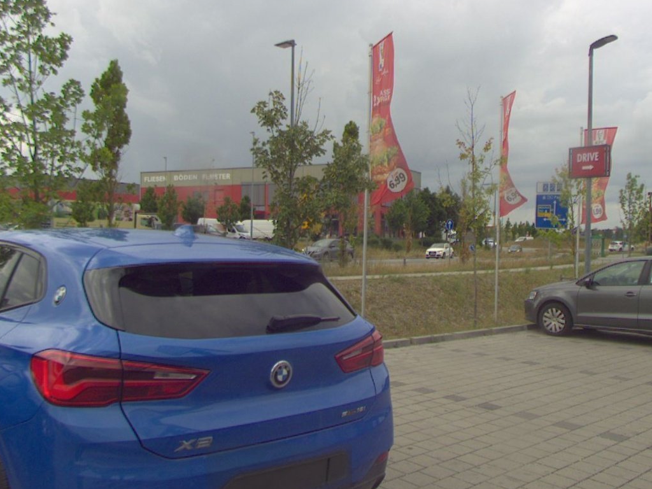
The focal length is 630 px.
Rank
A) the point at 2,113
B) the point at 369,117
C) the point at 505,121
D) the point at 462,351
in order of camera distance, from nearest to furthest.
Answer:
the point at 462,351 < the point at 2,113 < the point at 369,117 < the point at 505,121

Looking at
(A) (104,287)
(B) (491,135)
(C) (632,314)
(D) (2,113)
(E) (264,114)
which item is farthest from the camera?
(B) (491,135)

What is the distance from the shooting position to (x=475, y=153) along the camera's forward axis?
18.8m

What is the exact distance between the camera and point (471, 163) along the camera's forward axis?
19439 millimetres

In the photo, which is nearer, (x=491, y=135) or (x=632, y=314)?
(x=632, y=314)

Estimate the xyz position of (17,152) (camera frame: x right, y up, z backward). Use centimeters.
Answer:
(-470, 135, -963)

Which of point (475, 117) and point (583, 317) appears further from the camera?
point (475, 117)

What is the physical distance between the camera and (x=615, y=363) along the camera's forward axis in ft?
27.3

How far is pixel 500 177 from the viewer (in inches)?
860

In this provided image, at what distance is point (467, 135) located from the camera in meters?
19.0

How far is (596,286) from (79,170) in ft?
28.8

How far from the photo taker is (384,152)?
619 inches

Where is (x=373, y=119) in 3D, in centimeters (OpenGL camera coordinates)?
(122, 308, -1618)

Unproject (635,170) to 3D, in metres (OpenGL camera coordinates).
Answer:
(14.15, 3.21, -28.91)

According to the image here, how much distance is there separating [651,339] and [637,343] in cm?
85

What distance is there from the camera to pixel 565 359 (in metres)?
8.52

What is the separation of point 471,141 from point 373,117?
14.0 feet

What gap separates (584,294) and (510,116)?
36.2ft

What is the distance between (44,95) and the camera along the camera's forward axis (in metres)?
9.45

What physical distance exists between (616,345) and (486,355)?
2565 mm

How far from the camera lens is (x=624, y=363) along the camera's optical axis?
328 inches

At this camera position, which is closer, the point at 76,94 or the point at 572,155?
the point at 76,94

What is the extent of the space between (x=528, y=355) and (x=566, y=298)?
2948 mm
